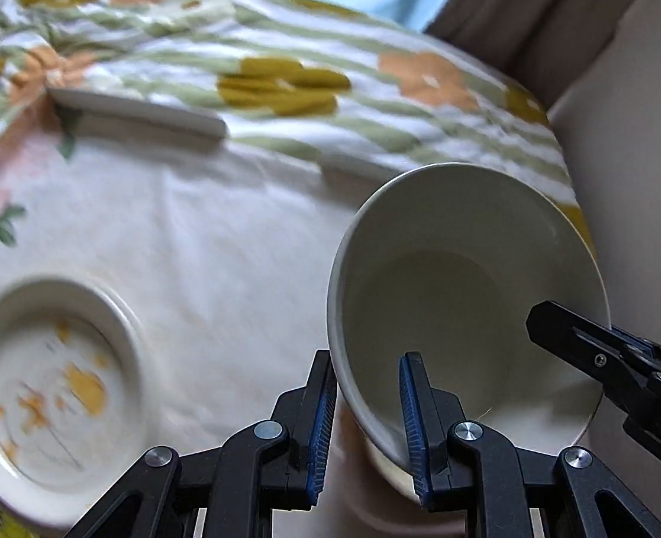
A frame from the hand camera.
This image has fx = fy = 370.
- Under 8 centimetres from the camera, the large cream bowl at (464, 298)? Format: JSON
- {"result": false}
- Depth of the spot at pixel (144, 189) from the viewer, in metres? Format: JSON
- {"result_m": 0.315}
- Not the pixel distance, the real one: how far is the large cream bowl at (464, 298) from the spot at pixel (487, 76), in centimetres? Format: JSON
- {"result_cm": 113.6}
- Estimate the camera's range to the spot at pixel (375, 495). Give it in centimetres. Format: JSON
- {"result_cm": 18.4}
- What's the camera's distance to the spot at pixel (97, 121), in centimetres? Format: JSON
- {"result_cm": 33.5}
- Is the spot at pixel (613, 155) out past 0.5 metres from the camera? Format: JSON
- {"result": true}
